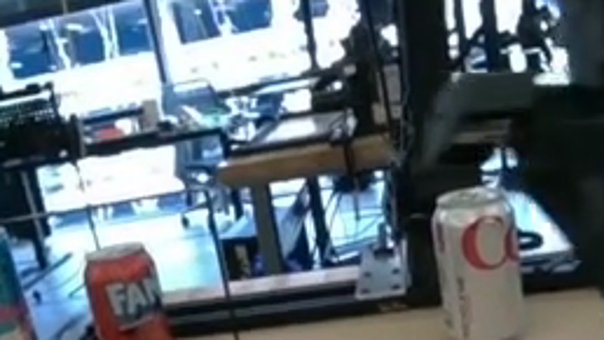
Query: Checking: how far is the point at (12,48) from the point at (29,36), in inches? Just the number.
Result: 4
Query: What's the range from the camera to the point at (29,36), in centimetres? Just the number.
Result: 337
